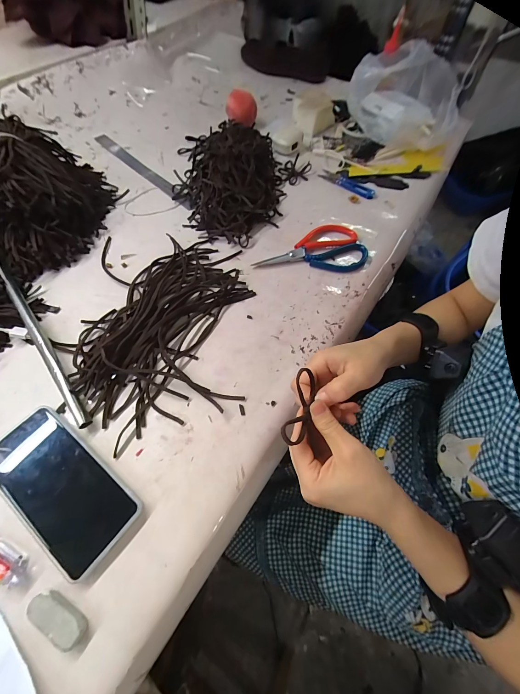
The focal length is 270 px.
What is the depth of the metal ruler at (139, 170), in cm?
54.8
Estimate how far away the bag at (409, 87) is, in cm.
56.5
